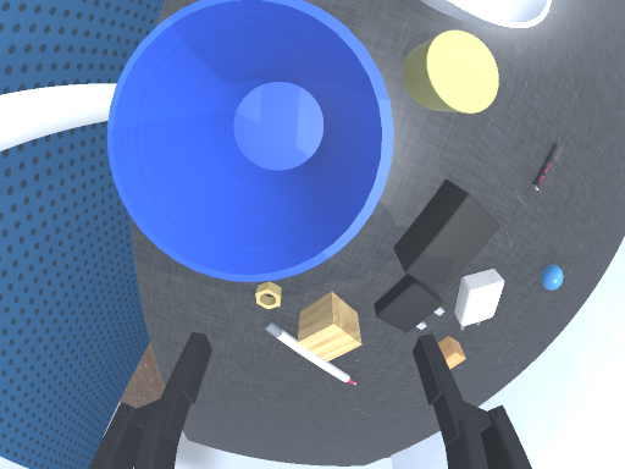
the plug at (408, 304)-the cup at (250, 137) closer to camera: cup
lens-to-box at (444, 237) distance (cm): 13.6
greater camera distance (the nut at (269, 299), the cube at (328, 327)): nut
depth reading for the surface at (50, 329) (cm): 26.7
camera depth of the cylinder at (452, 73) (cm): 8.9
